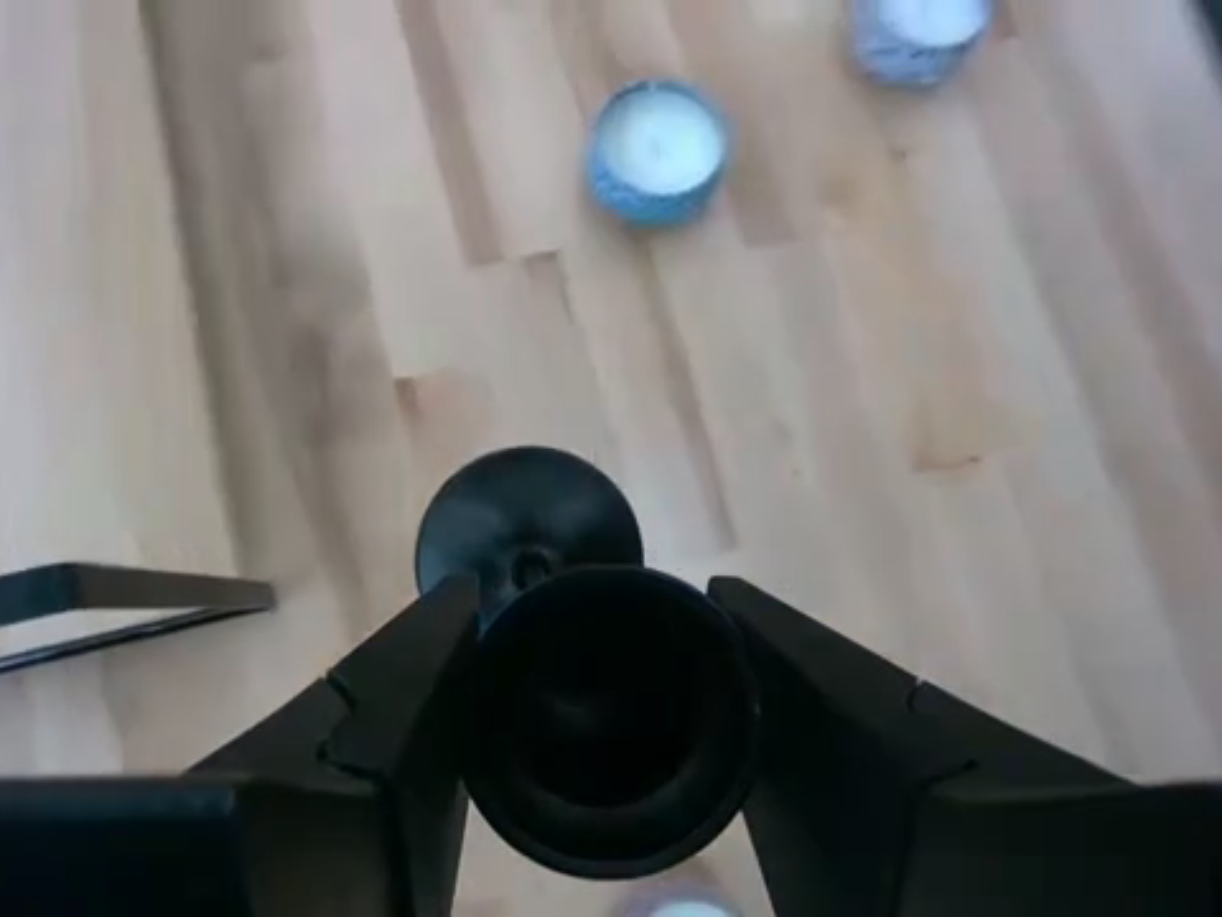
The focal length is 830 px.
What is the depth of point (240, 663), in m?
0.345
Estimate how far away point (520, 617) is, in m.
0.092
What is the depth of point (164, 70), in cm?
39.4
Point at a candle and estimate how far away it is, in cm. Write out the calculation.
Position in the image: (658, 154)
Edges: (658, 82), (658, 222)
Apparent size = 222 - 82 = 140 px
True size: about 6.4 cm
Distance = focal length * true size / apparent size = 830 * 6.4 / 140 = 37.9 cm
